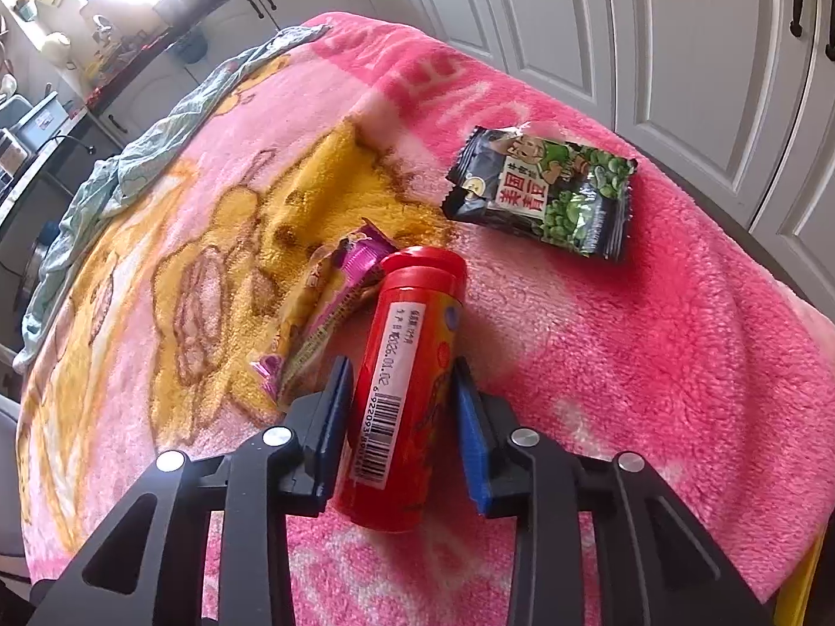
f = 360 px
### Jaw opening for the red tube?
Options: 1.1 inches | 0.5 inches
1.1 inches

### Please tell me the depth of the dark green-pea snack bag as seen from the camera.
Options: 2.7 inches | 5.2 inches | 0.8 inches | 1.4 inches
5.2 inches

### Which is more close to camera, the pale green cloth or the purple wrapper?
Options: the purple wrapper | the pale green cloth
the purple wrapper

